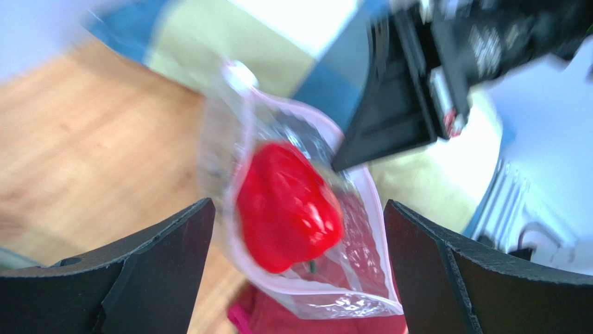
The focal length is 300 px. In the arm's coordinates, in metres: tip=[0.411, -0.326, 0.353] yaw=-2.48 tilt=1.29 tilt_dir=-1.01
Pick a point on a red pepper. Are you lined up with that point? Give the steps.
Red pepper: at (289, 209)
Spot straight below the gripper: (267, 232)
Error right in the image ≈ 0.011 m
Error up in the image ≈ 0.014 m
Image right, in the arm's axes = (cos(yaw), sin(yaw)) = (cos(-2.48), sin(-2.48)) = (-0.789, -0.614)
Image up, in the arm's axes = (-sin(yaw), cos(yaw)) = (0.614, -0.789)
Move = error right * image right + error up * image up = 0.011 * (-0.789, -0.614) + 0.014 * (0.614, -0.789) = (0.000, -0.018) m
New position = tip + move = (0.411, -0.326) + (0.000, -0.018) = (0.411, -0.344) m
Length of the move = sqrt(0.000^2 + (-0.018)^2) = 0.018 m
Lined up (within 0.02 m)? 0.018 < 0.02, so yes
